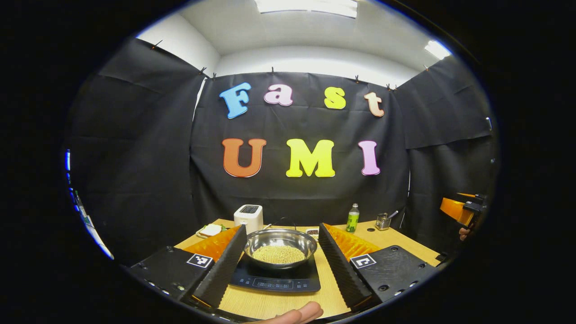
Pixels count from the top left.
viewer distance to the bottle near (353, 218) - 0.652m
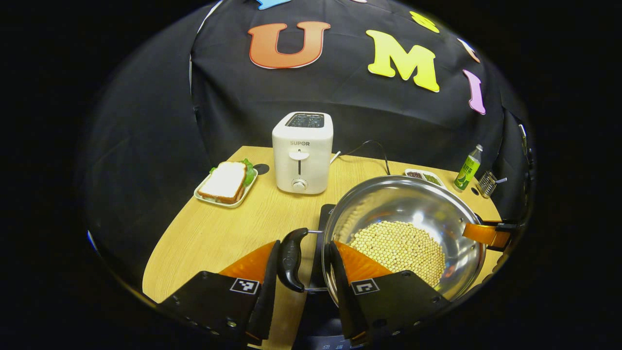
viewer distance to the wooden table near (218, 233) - 0.231m
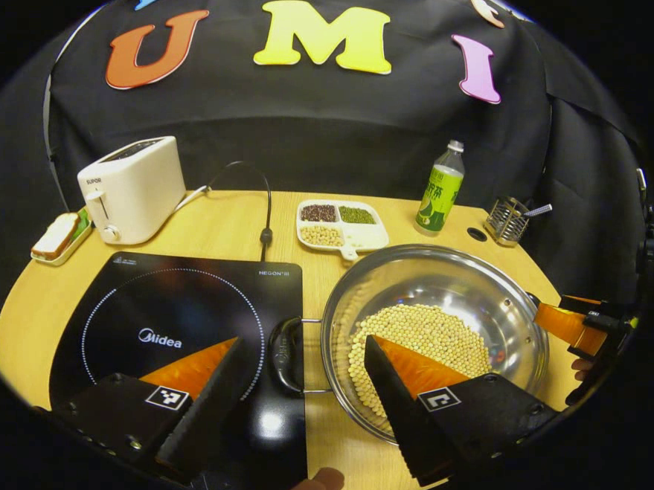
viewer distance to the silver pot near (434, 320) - 0.250m
